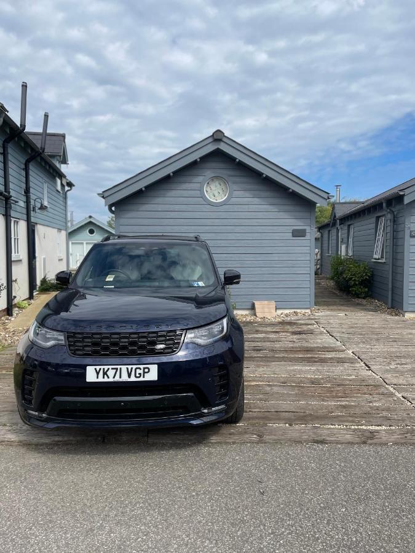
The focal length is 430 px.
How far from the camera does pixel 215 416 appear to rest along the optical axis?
124 inches

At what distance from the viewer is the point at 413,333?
8156 millimetres

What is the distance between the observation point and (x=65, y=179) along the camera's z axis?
19.4 m

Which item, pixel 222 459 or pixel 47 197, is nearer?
pixel 222 459

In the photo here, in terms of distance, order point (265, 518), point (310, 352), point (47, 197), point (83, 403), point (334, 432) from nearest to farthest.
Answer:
point (265, 518), point (83, 403), point (334, 432), point (310, 352), point (47, 197)

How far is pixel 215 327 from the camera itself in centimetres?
329

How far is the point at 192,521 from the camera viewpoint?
2.48 metres

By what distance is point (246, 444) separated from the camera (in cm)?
355

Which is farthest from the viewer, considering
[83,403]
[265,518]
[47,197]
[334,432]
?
[47,197]

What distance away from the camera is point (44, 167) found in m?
15.6

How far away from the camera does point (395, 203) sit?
35.2 ft

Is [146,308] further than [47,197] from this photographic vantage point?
No

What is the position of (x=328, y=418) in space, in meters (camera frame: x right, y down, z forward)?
(1.16, 1.36, 4.08)

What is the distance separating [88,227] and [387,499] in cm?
3450

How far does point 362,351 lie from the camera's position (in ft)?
22.2

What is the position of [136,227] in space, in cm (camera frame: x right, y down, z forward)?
(-169, -117, 1017)

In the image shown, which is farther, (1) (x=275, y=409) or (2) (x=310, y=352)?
(2) (x=310, y=352)

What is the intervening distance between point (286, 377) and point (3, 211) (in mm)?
8192

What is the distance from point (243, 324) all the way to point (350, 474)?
19.7 ft

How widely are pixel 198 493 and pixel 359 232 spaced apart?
45.7 feet

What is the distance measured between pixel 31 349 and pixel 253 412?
220 cm

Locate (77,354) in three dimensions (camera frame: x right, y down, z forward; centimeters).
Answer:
(-93, 56, 304)

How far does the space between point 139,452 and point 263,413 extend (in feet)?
4.43
